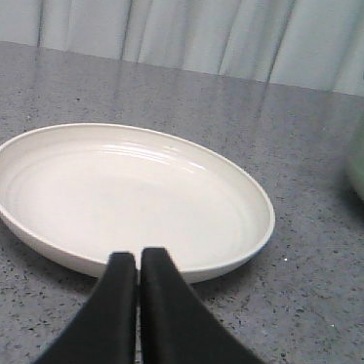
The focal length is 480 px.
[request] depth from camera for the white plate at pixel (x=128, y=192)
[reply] 36.0 cm.
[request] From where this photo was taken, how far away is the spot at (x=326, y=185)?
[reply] Approximately 46.3 cm.
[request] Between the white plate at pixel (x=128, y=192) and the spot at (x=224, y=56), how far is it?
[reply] Looks like 47.1 cm.
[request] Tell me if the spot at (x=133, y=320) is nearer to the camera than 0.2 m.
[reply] yes
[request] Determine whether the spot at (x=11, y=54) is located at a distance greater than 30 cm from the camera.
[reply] yes
